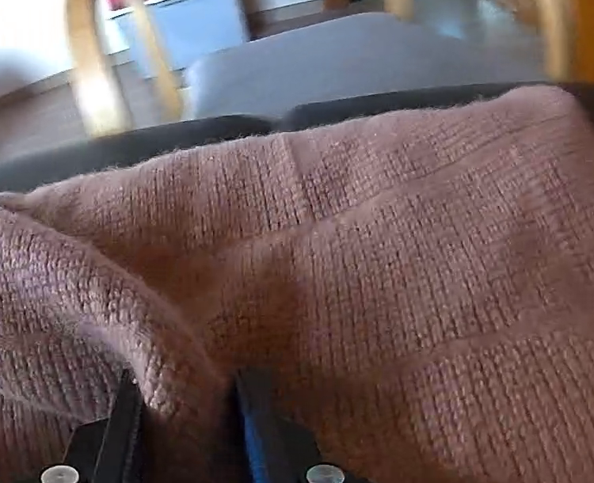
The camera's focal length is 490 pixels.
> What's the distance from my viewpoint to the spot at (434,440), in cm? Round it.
Approximately 12 cm
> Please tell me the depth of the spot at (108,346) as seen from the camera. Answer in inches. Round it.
Approximately 4 in
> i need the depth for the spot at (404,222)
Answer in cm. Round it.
Approximately 16 cm
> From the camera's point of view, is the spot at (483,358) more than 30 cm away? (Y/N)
N
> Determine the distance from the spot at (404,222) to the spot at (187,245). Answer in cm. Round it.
Approximately 7 cm
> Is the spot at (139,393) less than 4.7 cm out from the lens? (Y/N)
N
